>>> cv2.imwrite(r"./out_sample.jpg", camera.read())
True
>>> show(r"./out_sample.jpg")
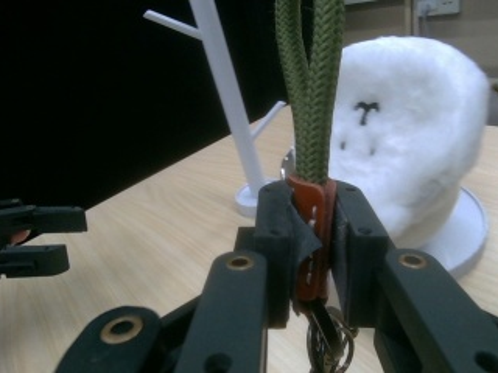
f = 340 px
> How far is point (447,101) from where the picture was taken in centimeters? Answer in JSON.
{"estimate_cm": 17.0}
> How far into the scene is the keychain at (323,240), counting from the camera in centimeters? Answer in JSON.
{"estimate_cm": 9.0}
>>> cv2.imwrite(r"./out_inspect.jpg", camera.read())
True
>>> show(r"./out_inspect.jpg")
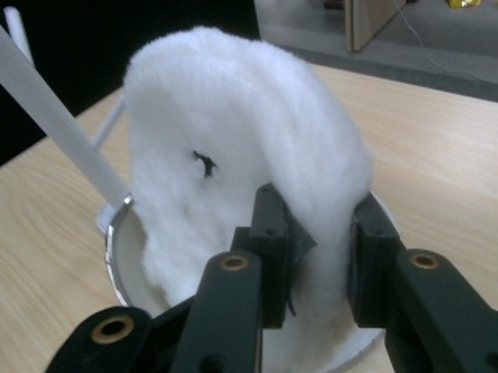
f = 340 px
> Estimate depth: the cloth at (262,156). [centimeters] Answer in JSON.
{"estimate_cm": 9.4}
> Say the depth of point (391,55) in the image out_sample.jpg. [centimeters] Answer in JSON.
{"estimate_cm": 20.3}
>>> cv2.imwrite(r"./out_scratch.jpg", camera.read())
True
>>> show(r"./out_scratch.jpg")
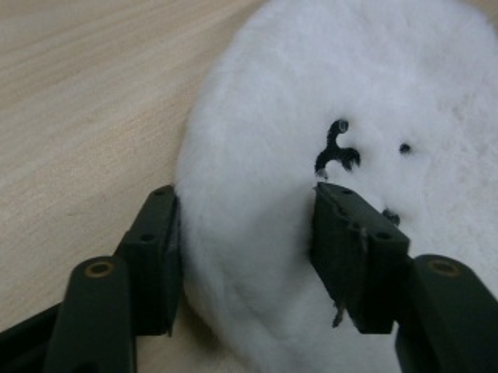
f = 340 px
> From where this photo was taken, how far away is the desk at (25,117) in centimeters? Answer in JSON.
{"estimate_cm": 9.6}
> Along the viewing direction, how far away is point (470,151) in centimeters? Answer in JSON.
{"estimate_cm": 15.1}
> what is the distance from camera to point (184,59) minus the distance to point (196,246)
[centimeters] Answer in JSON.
{"estimate_cm": 3.0}
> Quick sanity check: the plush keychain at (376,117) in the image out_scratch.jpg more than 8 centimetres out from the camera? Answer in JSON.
{"estimate": true}
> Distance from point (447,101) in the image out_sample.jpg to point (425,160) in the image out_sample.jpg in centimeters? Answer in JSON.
{"estimate_cm": 3.3}
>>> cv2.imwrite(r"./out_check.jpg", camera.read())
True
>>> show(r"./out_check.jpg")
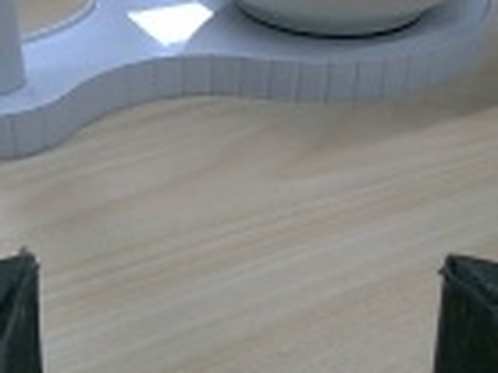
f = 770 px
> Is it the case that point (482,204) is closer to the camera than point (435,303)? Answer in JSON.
{"estimate": false}
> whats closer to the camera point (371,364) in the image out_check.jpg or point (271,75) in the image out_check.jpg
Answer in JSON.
{"estimate": "point (371,364) in the image out_check.jpg"}
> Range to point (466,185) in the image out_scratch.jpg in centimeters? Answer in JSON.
{"estimate_cm": 14.4}
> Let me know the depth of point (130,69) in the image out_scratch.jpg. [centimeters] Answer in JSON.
{"estimate_cm": 11.0}
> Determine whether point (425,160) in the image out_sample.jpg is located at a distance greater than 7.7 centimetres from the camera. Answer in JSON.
{"estimate": true}
